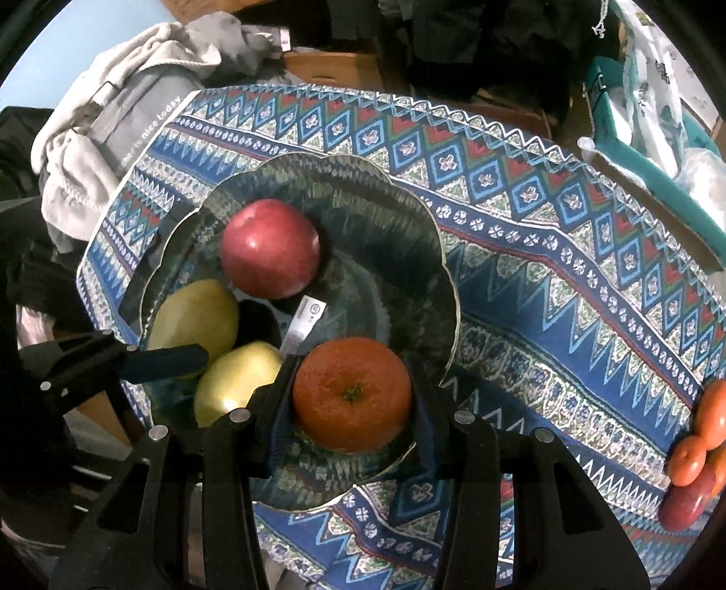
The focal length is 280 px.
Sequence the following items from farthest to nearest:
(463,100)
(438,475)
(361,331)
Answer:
(463,100), (361,331), (438,475)

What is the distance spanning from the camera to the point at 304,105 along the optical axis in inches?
9.82

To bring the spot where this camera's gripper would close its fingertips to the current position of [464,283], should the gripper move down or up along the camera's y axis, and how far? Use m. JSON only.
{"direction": "up", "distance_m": 0.043}

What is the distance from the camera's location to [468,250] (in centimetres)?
17.7

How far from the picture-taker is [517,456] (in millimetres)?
61

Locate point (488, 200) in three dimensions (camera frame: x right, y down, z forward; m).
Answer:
(0.101, -0.069, 0.181)

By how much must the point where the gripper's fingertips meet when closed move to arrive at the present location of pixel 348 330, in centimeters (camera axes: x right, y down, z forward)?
(-0.3, -1.1, 6.3)

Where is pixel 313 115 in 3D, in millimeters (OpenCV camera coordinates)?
(-38, -181, 244)

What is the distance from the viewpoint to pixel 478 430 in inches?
2.73

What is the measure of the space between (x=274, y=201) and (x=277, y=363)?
0.348 ft

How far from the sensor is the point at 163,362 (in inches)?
5.15

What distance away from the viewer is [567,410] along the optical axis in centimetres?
12.4

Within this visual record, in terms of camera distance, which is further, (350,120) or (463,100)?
(463,100)

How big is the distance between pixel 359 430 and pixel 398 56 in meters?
0.761

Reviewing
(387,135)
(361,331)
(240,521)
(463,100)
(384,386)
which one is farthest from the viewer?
(463,100)

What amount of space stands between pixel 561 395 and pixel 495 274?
0.291 ft

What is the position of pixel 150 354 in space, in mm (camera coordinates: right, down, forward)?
(-112, 34, 125)

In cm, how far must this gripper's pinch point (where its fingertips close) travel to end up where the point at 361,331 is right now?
6.0

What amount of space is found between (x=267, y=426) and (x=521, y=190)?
0.702 feet

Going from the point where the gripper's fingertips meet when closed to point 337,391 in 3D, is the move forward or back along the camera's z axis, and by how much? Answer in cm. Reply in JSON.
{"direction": "back", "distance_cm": 4.2}

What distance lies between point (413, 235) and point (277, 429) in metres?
0.131

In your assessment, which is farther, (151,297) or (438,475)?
(151,297)

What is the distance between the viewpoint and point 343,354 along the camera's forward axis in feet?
0.310

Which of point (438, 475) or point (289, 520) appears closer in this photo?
point (438, 475)

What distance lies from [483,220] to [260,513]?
0.889 feet

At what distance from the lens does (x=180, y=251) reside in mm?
231

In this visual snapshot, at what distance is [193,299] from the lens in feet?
0.567
